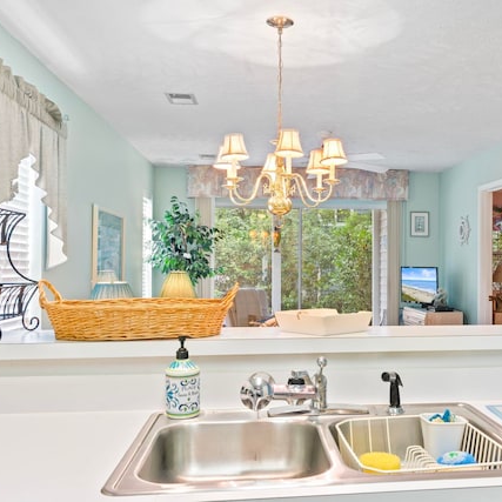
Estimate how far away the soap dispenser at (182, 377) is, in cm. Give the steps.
Edges: (182, 336), (182, 418)
True size ≈ 21.2 cm
Apparent size = 418 − 336 = 82 px
Focal length ≈ 610 px
Depth = focal length × true size / apparent size = 610 × 21.2 / 82 = 157.7 cm
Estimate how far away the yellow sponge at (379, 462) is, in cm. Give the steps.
Edges: (359, 461), (400, 462)
True size ≈ 9.7 cm
Apparent size = √((400 − 359)² + (462 − 461)²) = 41 px
Depth = focal length × true size / apparent size = 610 × 9.7 / 41 = 144.3 cm
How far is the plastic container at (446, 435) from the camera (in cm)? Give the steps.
Edges: (420, 424), (466, 424)
True size ≈ 11.9 cm
Apparent size = 466 − 420 = 46 px
Depth = focal length × true size / apparent size = 610 × 11.9 / 46 = 157.8 cm
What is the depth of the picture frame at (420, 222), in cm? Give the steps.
Edges: (419, 211), (419, 237)
True size ≈ 34.4 cm
Apparent size = 237 − 211 = 26 px
Depth = focal length × true size / apparent size = 610 × 34.4 / 26 = 807.1 cm
